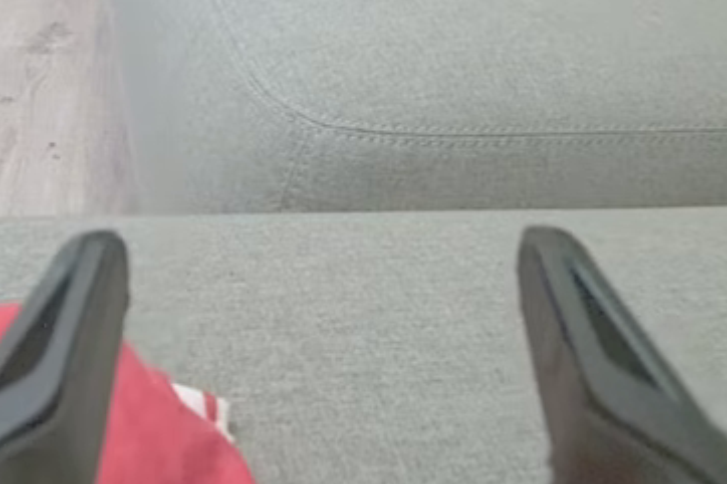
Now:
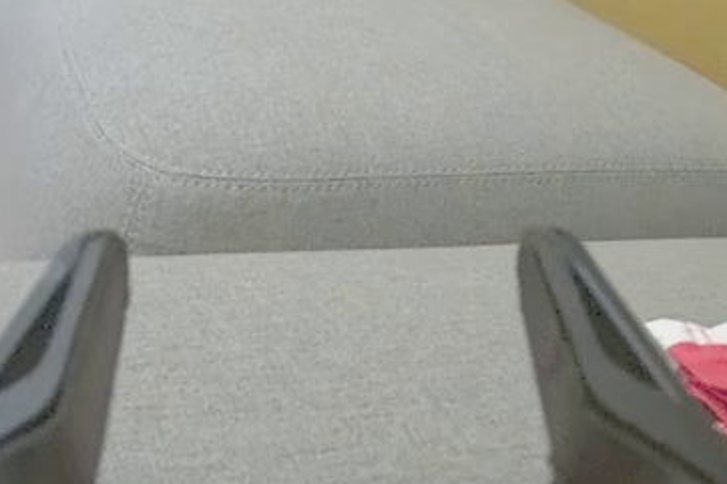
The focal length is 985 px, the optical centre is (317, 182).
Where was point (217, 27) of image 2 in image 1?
out of view
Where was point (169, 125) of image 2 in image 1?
[329, 77]
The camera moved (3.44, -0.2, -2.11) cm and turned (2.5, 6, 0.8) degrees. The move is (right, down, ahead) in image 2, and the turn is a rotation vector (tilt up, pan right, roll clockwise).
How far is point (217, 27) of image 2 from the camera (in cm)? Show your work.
Same point in image 1: out of view, so can't triangulate
Depth ≈ 69.9 cm
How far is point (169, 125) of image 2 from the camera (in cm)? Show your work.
Same point in image 1: (329, 77)
Lens distortion: small
Without the rotation = (329, 77) rotated by (-2.5, -6, -0.8) degrees = (225, 121)
Parallax in x = 225 - 169 = 56 px
Pixels from centre = 225 - 317 = -92 px
Depth = (focal length * move right - pixels from centre * move ahead) / parallax = (985 * 3.44 - (-92) * (-2.11)) / 56 = (3388.4 - 194.12) / 56 = 3194.28 / 56 = 57.0 cm
